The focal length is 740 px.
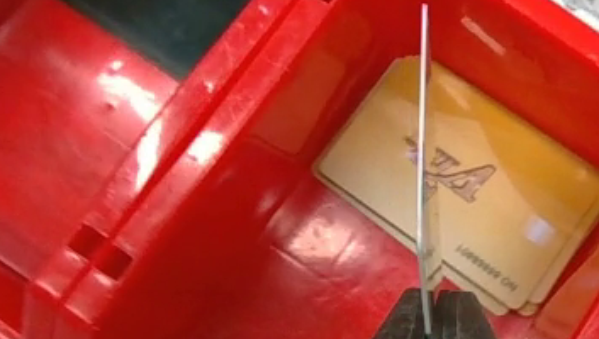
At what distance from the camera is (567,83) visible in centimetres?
20.9

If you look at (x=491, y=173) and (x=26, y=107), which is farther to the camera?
(x=26, y=107)

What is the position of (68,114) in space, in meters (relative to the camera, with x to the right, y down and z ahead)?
(-0.079, -0.019, 0.290)

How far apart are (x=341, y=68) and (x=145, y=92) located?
8.7 cm

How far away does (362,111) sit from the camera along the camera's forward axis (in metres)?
0.27

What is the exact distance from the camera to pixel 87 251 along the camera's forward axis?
19.6 cm

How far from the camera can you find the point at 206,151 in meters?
0.20

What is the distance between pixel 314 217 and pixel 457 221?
5.1 centimetres

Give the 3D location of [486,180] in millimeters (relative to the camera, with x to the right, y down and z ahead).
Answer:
(65, 4, 253)

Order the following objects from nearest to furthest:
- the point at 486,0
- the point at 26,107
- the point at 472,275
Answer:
the point at 486,0, the point at 472,275, the point at 26,107

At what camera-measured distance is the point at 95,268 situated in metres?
0.19

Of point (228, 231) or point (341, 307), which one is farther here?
point (341, 307)

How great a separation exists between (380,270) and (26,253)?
0.400 ft

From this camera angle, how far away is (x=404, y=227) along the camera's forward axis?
25.4cm

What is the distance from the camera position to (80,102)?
0.952 ft

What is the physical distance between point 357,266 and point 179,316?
0.06m

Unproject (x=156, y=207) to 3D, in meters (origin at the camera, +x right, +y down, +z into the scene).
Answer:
(-0.034, 0.010, 0.196)

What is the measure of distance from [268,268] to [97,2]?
11.7cm

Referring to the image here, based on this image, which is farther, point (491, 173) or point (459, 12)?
point (491, 173)

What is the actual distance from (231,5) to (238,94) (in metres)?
0.10

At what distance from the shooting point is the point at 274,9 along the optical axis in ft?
0.68

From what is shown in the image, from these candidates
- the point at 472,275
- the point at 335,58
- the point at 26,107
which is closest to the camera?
the point at 335,58

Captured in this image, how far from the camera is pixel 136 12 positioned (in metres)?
0.29
